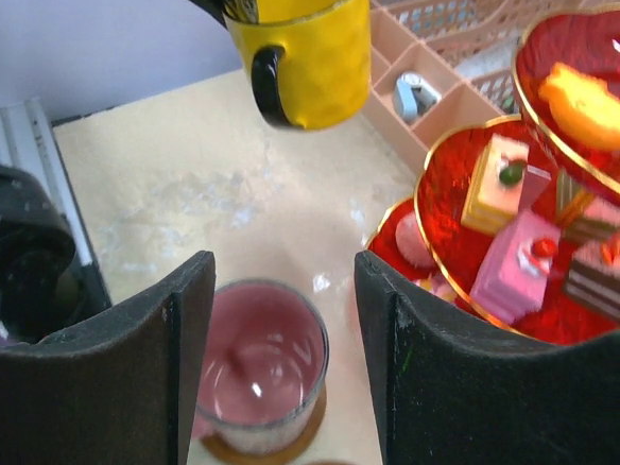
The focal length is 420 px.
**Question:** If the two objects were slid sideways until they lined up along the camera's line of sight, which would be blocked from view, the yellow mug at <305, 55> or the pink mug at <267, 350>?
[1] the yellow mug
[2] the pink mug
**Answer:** 2

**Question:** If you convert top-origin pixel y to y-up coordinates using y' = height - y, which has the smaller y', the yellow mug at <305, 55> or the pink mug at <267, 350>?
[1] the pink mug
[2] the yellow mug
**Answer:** 1

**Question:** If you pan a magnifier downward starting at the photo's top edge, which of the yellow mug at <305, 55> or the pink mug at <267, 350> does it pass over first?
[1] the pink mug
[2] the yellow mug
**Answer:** 2

